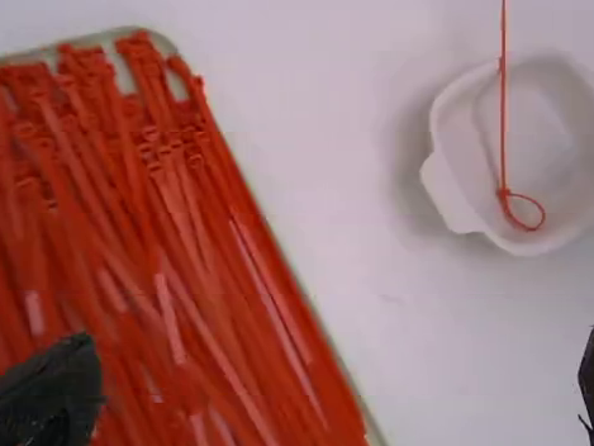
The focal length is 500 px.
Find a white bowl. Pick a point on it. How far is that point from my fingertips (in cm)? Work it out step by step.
Where the fingertips would meet: at (342, 356), depth ≈ 9.5 cm
White bowl: at (570, 150), depth ≈ 44.7 cm
Forward = object depth - fingertip depth = 44.7 - 9.5 = 35.2 cm
Right of the fingertips ≈ 20.9 cm
Down from the fingertips ≈ -5.9 cm
Total distance = sqrt(forward^2 + right^2 + down^2) = sqrt(35.2^2 + 20.9^2 + (-5.9)^2) = 41.4 cm
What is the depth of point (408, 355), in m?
0.339
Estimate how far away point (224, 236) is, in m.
0.306
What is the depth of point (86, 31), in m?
0.319
